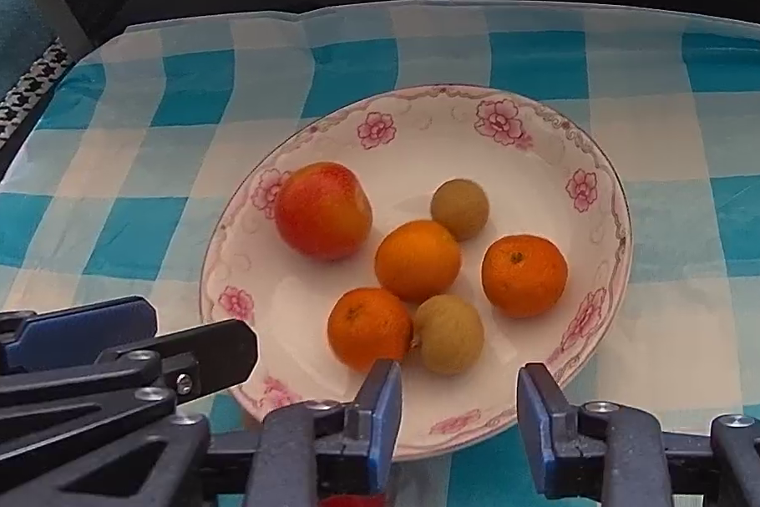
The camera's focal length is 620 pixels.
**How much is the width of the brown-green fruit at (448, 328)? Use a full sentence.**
Edge to edge, the brown-green fruit at (448, 328) spans 25 mm.

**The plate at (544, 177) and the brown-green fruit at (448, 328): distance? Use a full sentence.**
Going straight from the plate at (544, 177) to the brown-green fruit at (448, 328) covers 90 mm.

